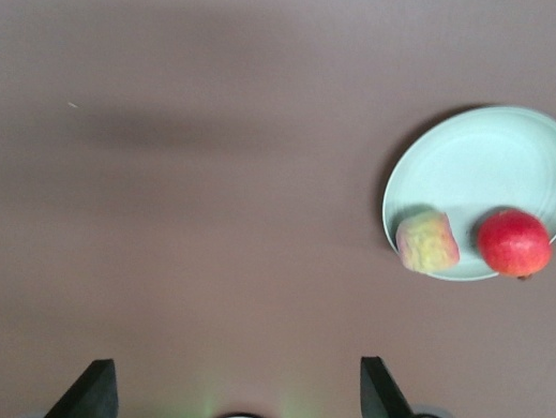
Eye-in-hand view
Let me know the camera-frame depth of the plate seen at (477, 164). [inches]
19.7

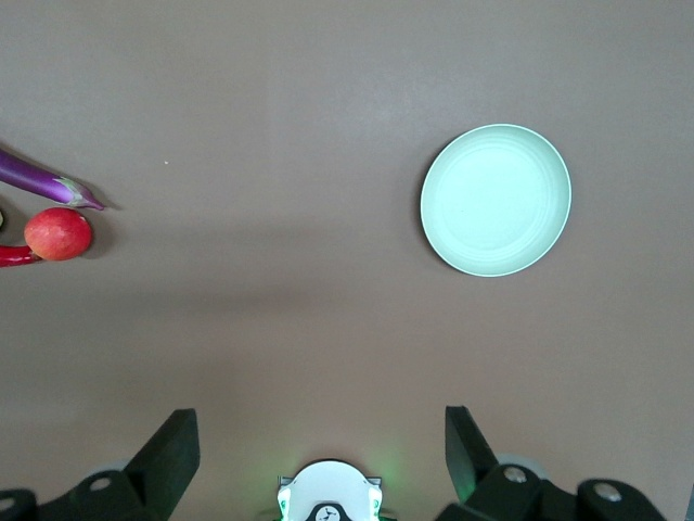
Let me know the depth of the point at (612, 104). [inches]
23.9

